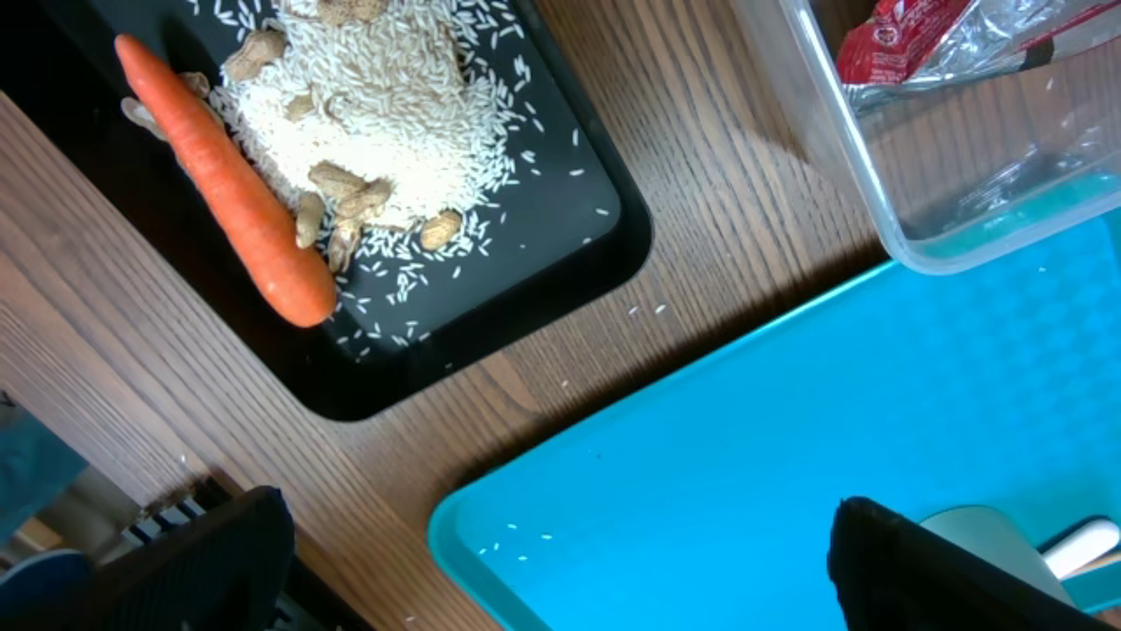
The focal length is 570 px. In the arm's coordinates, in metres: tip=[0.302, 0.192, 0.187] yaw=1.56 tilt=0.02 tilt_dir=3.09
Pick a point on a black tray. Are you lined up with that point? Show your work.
Black tray: pixel (566, 251)
Where the gripper would land: (561, 214)
Error right in the image ≈ 0.002 m
Error up in the image ≈ -0.019 m
Image right, in the arm's axes = (cos(yaw), sin(yaw)) = (cos(1.56), sin(1.56)) = (0.011, 1.000)
Image up, in the arm's axes = (-sin(yaw), cos(yaw)) = (-1.000, 0.011)
Move = error right × image right + error up × image up = 0.002 × (0.011, 1.000) + (-0.019) × (-1.000, 0.011) = (0.019, 0.002) m
Goal = tip + move = (0.302, 0.192) + (0.019, 0.002) = (0.321, 0.194) m
Length of the move = √(0.019² + 0.002²) = 0.019 m
Lined up (within 0.02 m)? 0.019 < 0.02, so yes
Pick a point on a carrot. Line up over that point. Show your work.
Carrot: pixel (289, 274)
Where the gripper would land: (561, 214)
Error right in the image ≈ -0.123 m
Error up in the image ≈ -0.022 m
Image right, in the arm's axes = (cos(yaw), sin(yaw)) = (cos(1.56), sin(1.56)) = (0.011, 1.000)
Image up, in the arm's axes = (-sin(yaw), cos(yaw)) = (-1.000, 0.011)
Move = error right × image right + error up × image up = -0.123 × (0.011, 1.000) + (-0.022) × (-1.000, 0.011) = (0.021, -0.123) m
Goal = tip + move = (0.302, 0.192) + (0.021, -0.123) = (0.323, 0.069) m
Length of the move = √(0.021² + (-0.123)²) = 0.125 m
Lined up already (within 0.02 m)? 0.125 ≥ 0.02, so no
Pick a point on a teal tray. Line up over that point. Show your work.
Teal tray: pixel (920, 395)
Where the gripper would land: (561, 214)
Error right in the image ≈ 0.199 m
Error up in the image ≈ -0.098 m
Image right, in the arm's axes = (cos(yaw), sin(yaw)) = (cos(1.56), sin(1.56)) = (0.011, 1.000)
Image up, in the arm's axes = (-sin(yaw), cos(yaw)) = (-1.000, 0.011)
Move = error right × image right + error up × image up = 0.199 × (0.011, 1.000) + (-0.098) × (-1.000, 0.011) = (0.100, 0.198) m
Goal = tip + move = (0.302, 0.192) + (0.100, 0.198) = (0.402, 0.390) m
Length of the move = √(0.100² + 0.198²) = 0.222 m
Lined up already (within 0.02 m)? 0.222 ≥ 0.02, so no
